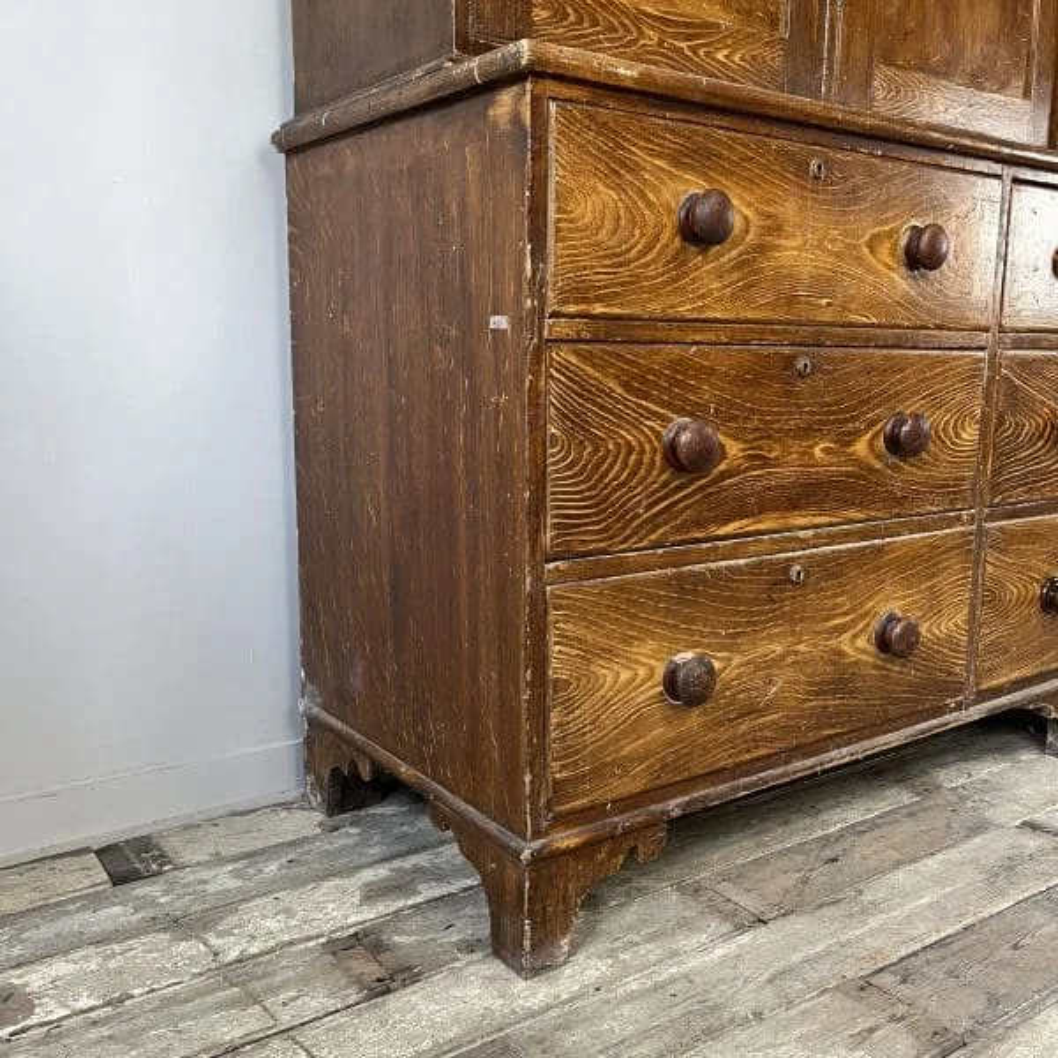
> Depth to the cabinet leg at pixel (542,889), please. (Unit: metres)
I'd estimate 1.875 metres.
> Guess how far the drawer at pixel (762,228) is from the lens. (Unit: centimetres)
It's about 192.5 centimetres away.
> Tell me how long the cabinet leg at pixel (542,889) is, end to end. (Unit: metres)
About 0.197 metres, I think.
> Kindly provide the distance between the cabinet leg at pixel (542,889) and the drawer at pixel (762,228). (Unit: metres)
approx 0.775 metres
